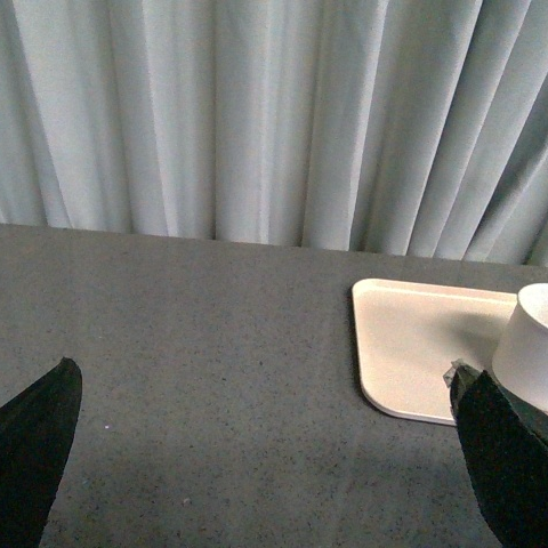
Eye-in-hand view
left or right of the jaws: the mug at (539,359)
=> right
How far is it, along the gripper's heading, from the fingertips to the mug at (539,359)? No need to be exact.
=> 0.21 m
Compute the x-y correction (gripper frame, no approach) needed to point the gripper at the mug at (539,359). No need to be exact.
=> right: 0.25 m, then down: 0.17 m
